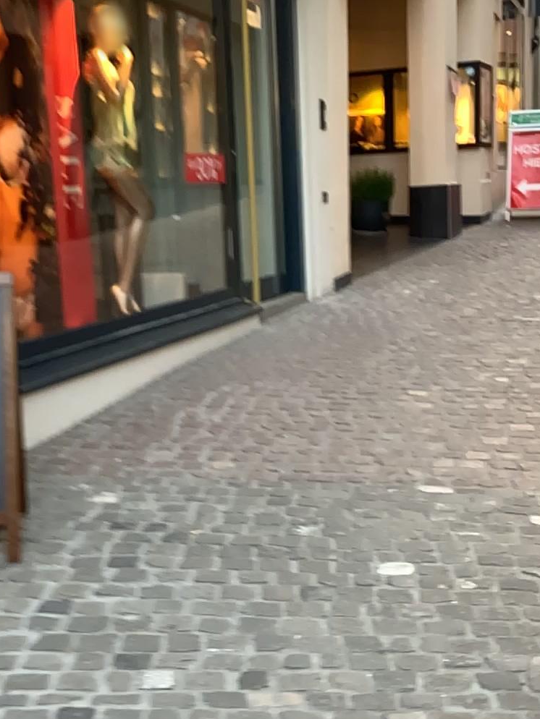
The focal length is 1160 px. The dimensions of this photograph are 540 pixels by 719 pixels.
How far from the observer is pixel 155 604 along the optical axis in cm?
305

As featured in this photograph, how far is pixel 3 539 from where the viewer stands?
11.1 ft

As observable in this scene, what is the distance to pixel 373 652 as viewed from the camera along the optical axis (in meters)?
2.77

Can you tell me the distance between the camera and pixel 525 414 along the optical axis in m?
4.88

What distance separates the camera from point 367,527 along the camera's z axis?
11.8 ft

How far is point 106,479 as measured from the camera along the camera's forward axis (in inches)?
162
